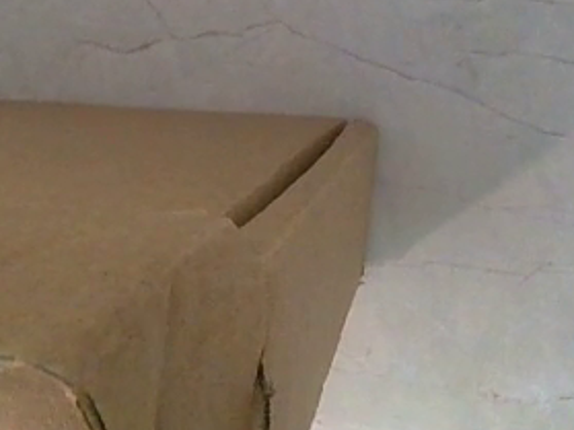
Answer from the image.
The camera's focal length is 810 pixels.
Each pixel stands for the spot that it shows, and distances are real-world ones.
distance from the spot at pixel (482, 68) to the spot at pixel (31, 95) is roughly 15.0 centimeters
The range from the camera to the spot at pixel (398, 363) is 27.2 centimeters.
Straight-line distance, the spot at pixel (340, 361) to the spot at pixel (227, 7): 12.1 centimeters.
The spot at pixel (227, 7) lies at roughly 26.0 centimeters from the camera.
